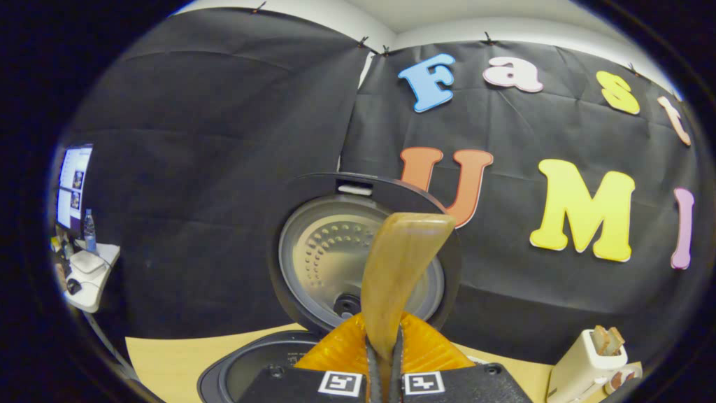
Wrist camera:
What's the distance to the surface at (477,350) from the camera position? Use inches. 17.0 inches
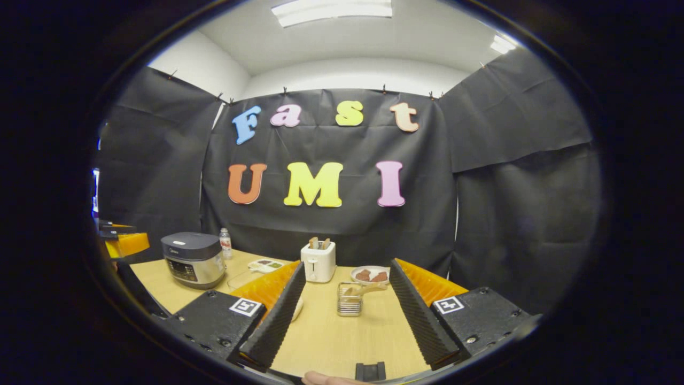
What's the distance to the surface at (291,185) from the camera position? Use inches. 42.1 inches
